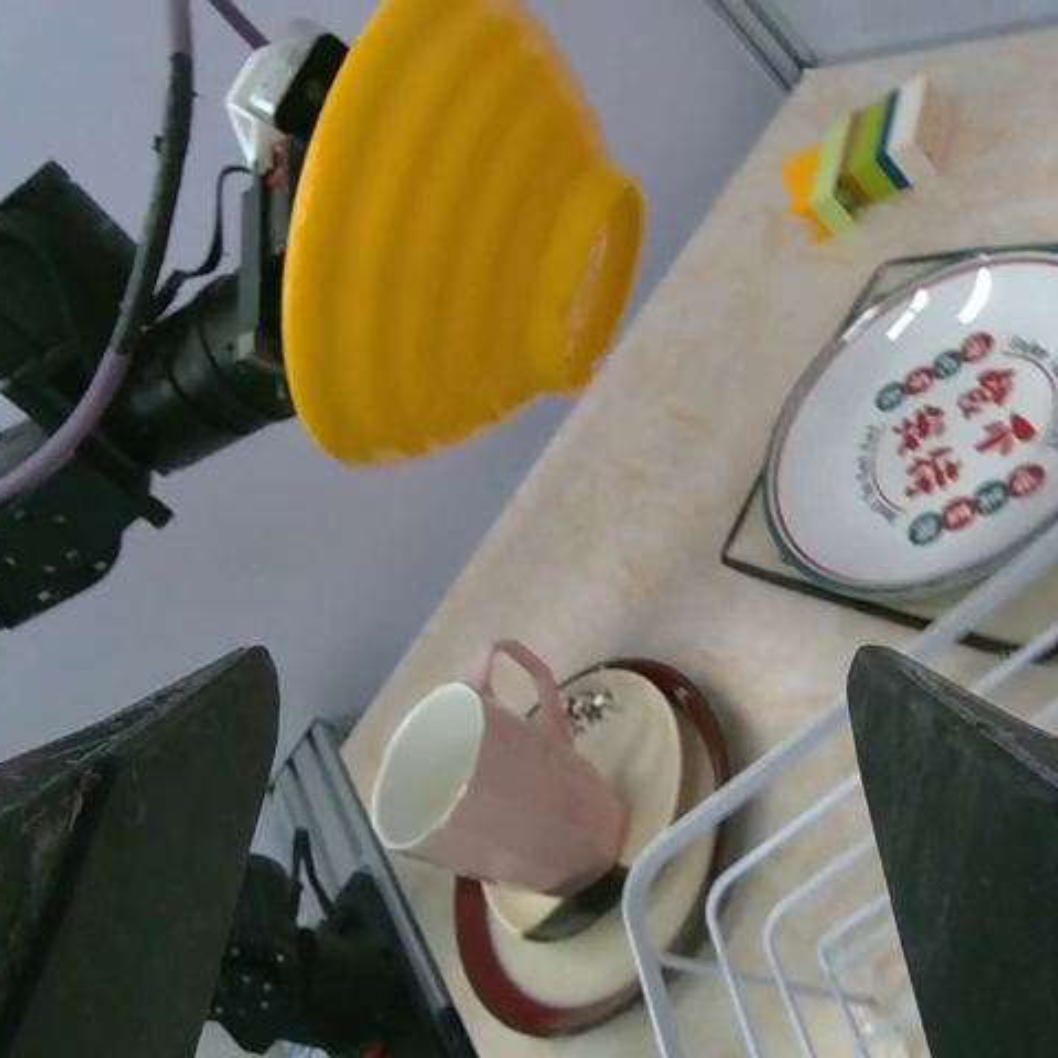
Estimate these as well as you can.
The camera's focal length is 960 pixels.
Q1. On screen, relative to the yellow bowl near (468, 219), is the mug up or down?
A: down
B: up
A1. A: down

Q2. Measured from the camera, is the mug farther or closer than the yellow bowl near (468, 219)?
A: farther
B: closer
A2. A: farther

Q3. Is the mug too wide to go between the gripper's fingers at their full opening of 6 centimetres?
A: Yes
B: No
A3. A: Yes

